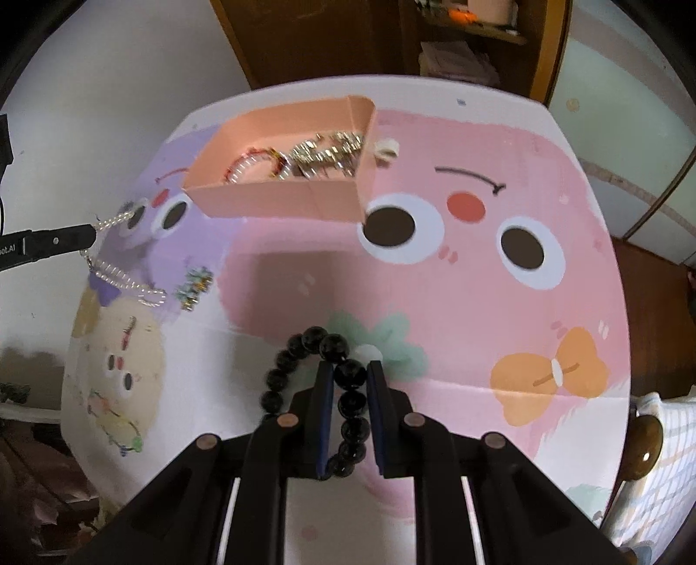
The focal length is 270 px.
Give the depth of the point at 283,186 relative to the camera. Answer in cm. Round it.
The depth is 18cm.

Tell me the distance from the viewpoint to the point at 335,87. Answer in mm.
Its depth is about 301mm.

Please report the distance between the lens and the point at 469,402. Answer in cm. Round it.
15cm or so.

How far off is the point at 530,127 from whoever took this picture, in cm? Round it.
Estimated at 23cm.

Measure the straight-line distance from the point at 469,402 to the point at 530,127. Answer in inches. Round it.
About 13in, straight-line.

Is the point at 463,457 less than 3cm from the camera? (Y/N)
N

